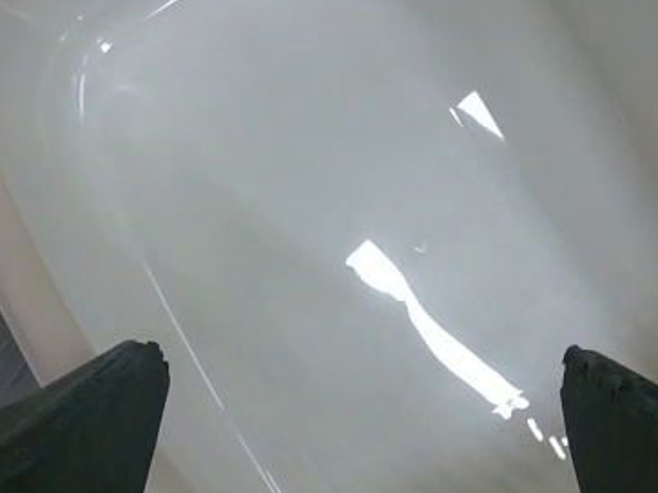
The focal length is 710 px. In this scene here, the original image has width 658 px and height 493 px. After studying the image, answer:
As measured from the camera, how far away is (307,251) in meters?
0.323

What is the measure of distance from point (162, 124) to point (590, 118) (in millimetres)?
196

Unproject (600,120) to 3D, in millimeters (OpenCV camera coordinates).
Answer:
(127, -59, 327)

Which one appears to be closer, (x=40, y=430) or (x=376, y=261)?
(x=40, y=430)

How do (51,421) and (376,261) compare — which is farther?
(376,261)

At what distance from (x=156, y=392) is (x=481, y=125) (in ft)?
0.747

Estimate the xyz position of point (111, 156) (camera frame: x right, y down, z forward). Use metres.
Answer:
(-0.096, -0.039, 0.323)

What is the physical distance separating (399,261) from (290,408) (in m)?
0.082

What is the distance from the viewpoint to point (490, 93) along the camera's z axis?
32.9cm

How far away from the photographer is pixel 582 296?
0.323m

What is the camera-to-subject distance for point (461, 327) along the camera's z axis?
32.2cm

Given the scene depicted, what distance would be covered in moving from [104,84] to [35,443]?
0.257 metres

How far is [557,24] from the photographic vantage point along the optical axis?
0.328 meters

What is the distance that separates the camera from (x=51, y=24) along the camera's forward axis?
0.303 metres

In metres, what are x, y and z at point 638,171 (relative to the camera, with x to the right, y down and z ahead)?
(0.145, -0.035, 0.324)

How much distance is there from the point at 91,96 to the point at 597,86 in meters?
0.229

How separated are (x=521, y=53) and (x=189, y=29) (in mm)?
152

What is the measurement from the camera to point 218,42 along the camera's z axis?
327 mm

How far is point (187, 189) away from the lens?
1.059 ft

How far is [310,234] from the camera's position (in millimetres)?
323
